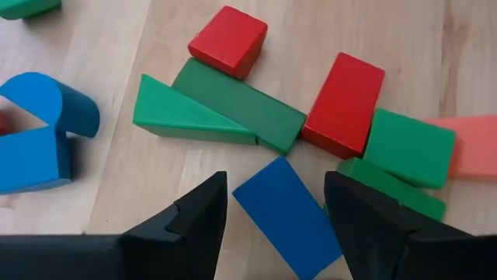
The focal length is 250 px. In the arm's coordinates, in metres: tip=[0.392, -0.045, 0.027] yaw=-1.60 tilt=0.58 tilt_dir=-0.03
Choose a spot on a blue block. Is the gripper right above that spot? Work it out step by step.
Blue block: at (287, 214)
Where the gripper would land: (271, 187)
Gap right in the picture ≈ 0.007 m
Gap up in the picture ≈ -0.012 m
Picture right, in the arm's axes = (cos(yaw), sin(yaw)) = (cos(-1.60), sin(-1.60)) = (-0.029, -1.000)
Picture up, in the arm's axes = (-sin(yaw), cos(yaw)) = (1.000, -0.029)
Move = gap right * picture right + gap up * picture up = 0.007 * (-0.029, -1.000) + (-0.012) * (1.000, -0.029) = (-0.012, -0.007) m
Target = tip + move = (0.392, -0.045) + (-0.012, -0.007) = (0.380, -0.052) m
Distance to move = sqrt((-0.012)^2 + (-0.007)^2) = 0.014 m
Lined up (within 0.02 m)? 0.014 < 0.02, so yes
